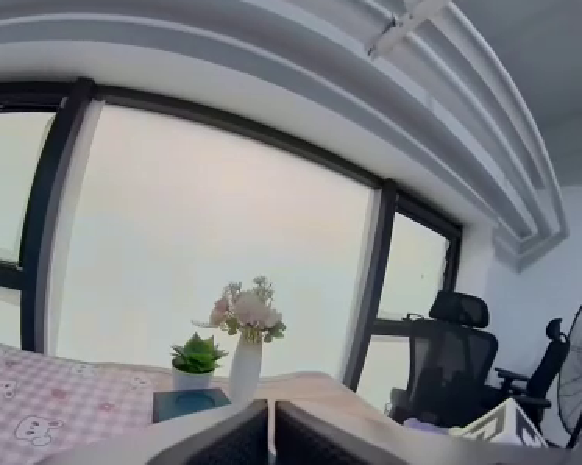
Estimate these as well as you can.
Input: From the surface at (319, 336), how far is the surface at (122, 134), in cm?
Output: Approx. 143.2 cm
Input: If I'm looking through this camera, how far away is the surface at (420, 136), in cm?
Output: Approx. 122.7 cm
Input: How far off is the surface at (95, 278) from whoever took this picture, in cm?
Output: Approx. 81.9 cm
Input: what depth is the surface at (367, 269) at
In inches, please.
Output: Approx. 53.4 in
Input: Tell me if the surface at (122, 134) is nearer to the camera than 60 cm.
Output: Nope
